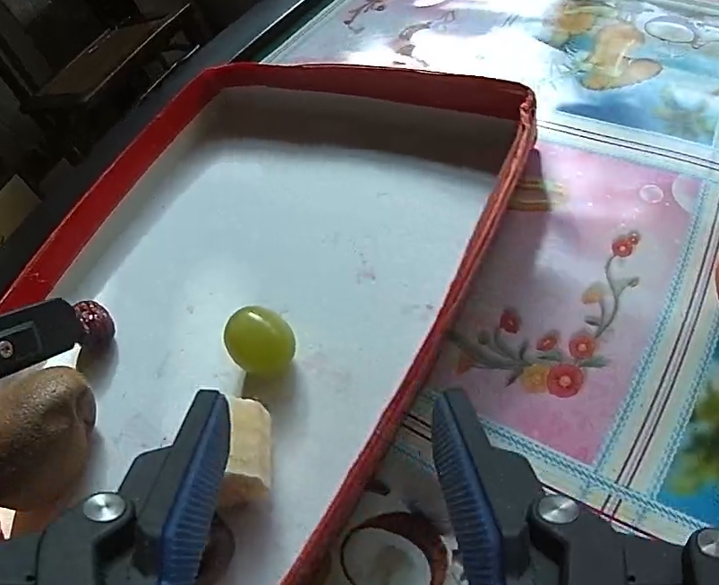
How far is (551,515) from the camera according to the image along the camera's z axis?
0.254 ft

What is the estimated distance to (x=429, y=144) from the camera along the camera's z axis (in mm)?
243

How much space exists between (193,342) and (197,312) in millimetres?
15

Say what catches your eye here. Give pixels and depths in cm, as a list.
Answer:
- table (603, 179): 20.7 cm
- red tray (424, 367): 15.6 cm

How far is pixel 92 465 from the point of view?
0.640ft

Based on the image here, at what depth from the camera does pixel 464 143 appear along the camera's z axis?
0.774 ft

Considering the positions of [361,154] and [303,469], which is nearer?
[303,469]

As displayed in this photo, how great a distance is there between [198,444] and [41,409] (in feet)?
0.381

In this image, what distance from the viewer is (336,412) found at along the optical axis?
0.182 metres

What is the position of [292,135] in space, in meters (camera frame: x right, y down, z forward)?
(-0.035, -0.082, 0.279)

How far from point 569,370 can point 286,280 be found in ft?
0.380

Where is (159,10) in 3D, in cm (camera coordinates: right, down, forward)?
(-68.1, -97.1, 163.2)

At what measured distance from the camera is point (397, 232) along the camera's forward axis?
0.720 feet

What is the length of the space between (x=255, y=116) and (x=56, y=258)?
0.135 metres

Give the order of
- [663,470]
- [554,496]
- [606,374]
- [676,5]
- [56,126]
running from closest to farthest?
[554,496] → [663,470] → [606,374] → [676,5] → [56,126]

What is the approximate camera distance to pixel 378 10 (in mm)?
347

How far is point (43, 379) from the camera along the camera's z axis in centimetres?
18.5

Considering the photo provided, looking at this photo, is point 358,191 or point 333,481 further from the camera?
point 358,191
